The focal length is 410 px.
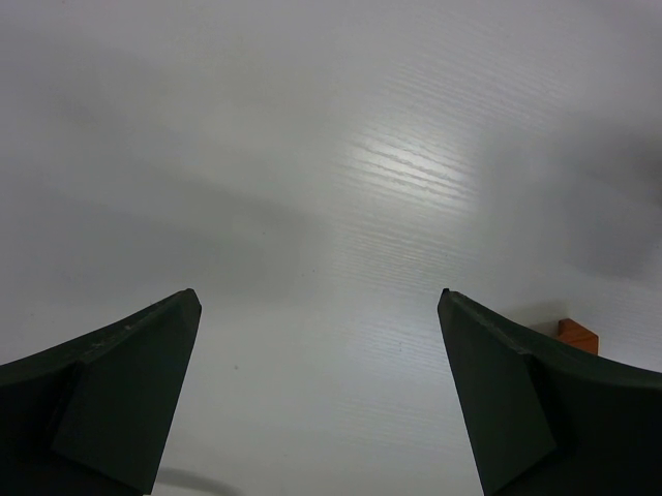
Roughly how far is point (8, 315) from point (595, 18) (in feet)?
1.32

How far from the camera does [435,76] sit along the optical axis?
9.54 inches

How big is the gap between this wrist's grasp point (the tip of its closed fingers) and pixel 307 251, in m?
0.11

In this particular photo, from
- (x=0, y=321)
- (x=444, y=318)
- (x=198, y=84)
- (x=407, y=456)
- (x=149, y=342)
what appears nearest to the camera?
(x=149, y=342)

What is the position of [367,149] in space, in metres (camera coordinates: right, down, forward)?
(0.020, -0.061, 0.248)

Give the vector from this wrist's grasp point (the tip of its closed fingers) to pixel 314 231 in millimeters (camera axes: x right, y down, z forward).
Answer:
(-6, -29, 108)

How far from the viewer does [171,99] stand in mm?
226

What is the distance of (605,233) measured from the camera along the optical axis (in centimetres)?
28.7

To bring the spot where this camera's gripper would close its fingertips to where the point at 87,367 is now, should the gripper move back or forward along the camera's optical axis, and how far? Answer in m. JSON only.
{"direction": "back", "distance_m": 0.067}

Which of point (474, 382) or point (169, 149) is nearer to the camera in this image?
point (474, 382)

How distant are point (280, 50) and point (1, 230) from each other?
0.19m

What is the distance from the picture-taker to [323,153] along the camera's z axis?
0.805ft

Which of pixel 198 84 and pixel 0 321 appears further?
pixel 0 321

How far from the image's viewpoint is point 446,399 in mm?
307

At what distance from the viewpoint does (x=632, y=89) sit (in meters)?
0.26

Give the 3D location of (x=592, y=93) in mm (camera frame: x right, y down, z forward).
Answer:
(166, -100, 258)

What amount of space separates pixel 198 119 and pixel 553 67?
0.719ft

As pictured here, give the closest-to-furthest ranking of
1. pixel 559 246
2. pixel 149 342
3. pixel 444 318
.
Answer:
pixel 149 342
pixel 444 318
pixel 559 246

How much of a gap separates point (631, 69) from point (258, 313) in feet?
0.95

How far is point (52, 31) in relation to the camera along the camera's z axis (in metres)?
0.21

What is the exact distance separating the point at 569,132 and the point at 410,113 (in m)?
0.11

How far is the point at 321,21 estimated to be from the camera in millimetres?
226

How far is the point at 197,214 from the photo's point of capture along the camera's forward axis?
245 mm

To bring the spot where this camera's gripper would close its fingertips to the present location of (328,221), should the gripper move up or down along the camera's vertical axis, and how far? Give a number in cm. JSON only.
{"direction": "up", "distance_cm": 3.5}

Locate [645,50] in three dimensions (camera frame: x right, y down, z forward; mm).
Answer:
(198, -126, 255)

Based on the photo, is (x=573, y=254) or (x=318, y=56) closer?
(x=318, y=56)
